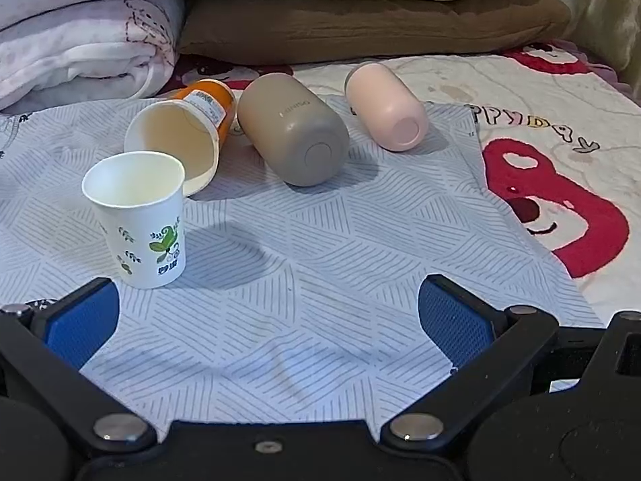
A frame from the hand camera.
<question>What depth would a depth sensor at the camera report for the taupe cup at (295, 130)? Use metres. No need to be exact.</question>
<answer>About 0.41m from the camera.</answer>
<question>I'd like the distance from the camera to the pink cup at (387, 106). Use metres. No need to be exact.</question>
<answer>Around 0.47m.</answer>
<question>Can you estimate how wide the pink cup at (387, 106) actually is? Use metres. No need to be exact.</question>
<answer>My estimate is 0.06m.</answer>
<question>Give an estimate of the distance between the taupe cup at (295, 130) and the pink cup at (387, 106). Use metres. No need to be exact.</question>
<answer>They're about 0.11m apart.</answer>
